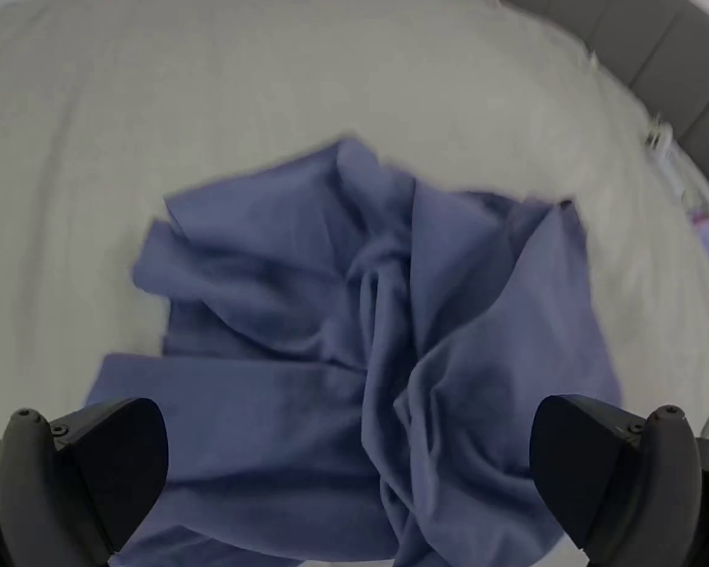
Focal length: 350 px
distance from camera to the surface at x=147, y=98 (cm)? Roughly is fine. I'd say 25 cm.
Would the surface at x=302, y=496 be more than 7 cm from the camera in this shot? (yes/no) yes
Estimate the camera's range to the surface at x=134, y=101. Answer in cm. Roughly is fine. Approximately 24 cm.
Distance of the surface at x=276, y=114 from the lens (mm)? It's about 271 mm away.
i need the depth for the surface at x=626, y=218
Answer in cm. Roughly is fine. Looks like 33 cm.
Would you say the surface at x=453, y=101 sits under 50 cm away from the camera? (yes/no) yes
